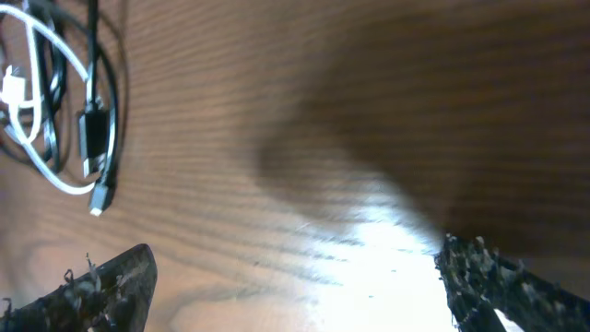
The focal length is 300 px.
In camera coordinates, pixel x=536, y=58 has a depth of 77 millimeters.
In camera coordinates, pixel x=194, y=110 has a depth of 139 millimeters.
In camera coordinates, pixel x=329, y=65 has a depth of 104 millimeters.
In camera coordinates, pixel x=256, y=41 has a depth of 116 millimeters.
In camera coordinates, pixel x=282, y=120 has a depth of 117 millimeters.
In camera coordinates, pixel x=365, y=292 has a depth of 112 millimeters.
